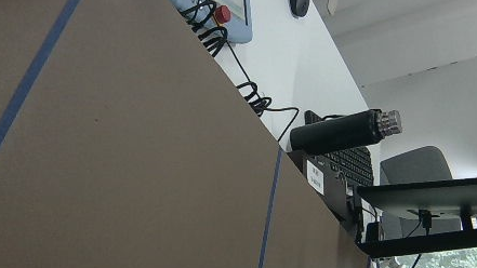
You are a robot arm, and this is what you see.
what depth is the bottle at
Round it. 101 centimeters
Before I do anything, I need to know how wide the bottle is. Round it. 7 centimeters
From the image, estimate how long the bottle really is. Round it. 23 centimeters
